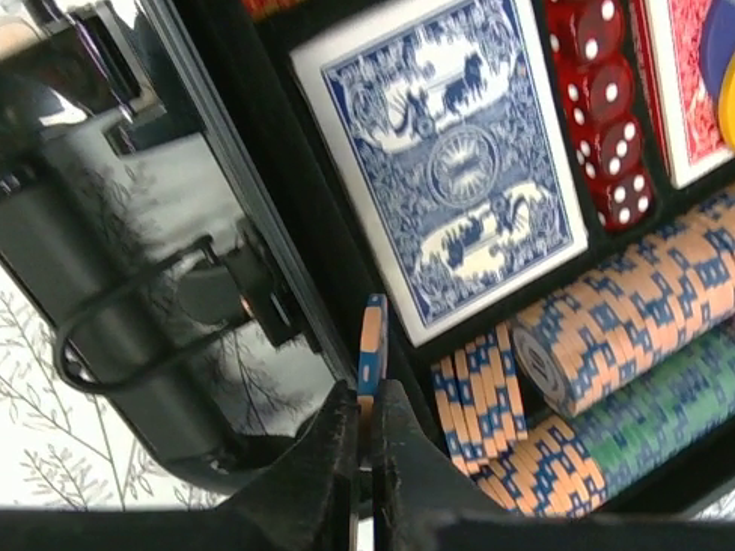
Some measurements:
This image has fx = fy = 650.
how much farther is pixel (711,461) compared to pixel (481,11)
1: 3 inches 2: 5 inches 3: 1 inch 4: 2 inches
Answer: 1: 3 inches
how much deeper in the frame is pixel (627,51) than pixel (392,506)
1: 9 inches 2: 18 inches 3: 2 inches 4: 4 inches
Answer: 4: 4 inches
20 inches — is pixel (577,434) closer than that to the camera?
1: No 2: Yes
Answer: 2: Yes
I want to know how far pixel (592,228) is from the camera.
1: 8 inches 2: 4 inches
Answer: 1: 8 inches
